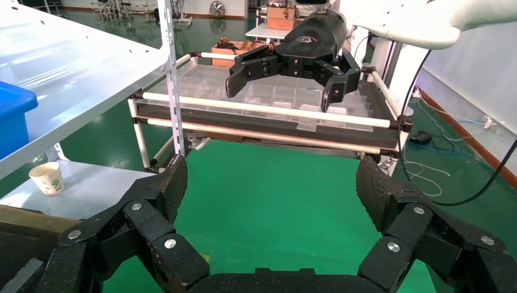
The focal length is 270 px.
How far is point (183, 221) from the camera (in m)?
0.58
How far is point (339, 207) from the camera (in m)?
0.65
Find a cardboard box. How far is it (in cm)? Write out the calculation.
Pixel: (282, 16)
Endpoints: (267, 18), (295, 18)
Apparent size = 295 - 267 = 28 px
True size ≈ 37.9 cm
Depth = focal length · true size / apparent size = 270 · 37.9 / 28 = 365.5 cm
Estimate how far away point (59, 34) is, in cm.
63.6
